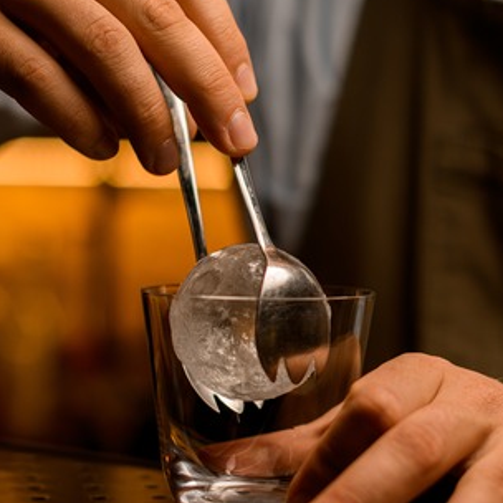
[request] How far from the camera would you say the glass tumbler wall @ (249, 432) is? Round it.
[reply] 65cm.
[request] Depth estimate for the ice sphere @ (224, 326), please. Round it.
[reply] 64cm.
[request] How far does the camera sit from the spot at pixel (313, 373)? Round it.
[reply] 64cm.
[request] What depth would a depth sensor at the camera report for the spot at pixel (336, 416)? Round it.
[reply] 64cm.
[request] How much distance separates the camera from the spot at pixel (162, 17)? Round it.
[reply] 72cm.
